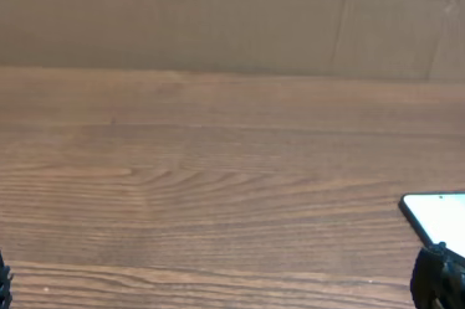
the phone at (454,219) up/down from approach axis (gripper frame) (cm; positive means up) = -15
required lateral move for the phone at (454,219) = right
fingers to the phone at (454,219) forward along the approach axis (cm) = 20
